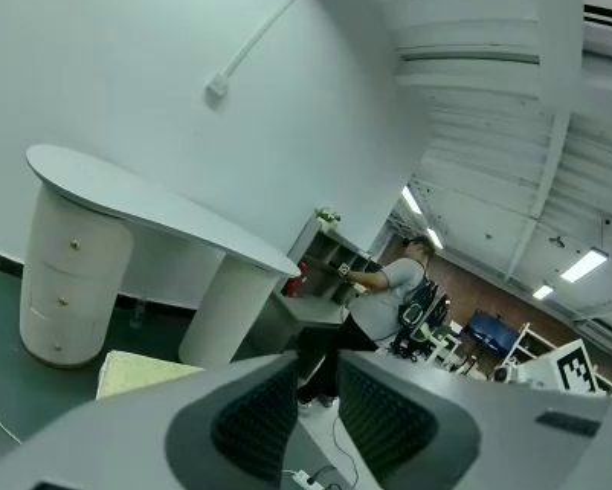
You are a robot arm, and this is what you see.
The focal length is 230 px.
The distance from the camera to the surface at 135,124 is 723 millimetres.
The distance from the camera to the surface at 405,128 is 1757 millimetres.
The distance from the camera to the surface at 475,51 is 984 millimetres.
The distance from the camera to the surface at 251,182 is 1165 millimetres.
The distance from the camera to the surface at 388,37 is 1252 millimetres.
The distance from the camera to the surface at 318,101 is 1187 millimetres.
